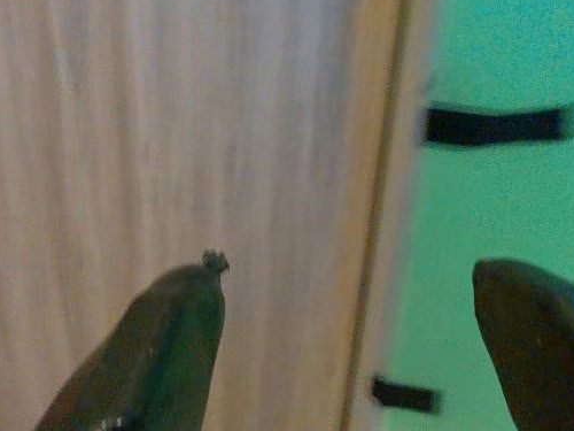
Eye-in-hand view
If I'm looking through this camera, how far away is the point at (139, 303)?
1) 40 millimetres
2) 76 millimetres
2
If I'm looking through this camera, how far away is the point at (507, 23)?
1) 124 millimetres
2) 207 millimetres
2
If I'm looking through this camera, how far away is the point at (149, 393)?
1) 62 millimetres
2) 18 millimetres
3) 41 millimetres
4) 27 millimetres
1
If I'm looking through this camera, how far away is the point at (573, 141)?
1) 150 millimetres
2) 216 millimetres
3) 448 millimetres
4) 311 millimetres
2
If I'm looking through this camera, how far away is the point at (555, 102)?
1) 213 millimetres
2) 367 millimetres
1
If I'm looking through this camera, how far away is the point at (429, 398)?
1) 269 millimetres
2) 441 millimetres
1
